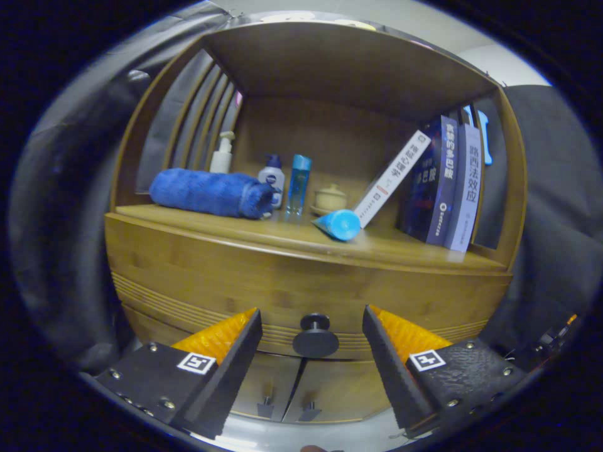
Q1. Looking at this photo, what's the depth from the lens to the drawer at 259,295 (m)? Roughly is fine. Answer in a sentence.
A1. The scene depth at the drawer at 259,295 is 0.17 meters.

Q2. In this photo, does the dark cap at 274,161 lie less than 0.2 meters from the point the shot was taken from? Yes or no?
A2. no

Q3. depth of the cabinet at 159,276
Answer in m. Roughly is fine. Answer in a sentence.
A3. The camera's distance to the cabinet at 159,276 comes out to 0.16 meters.

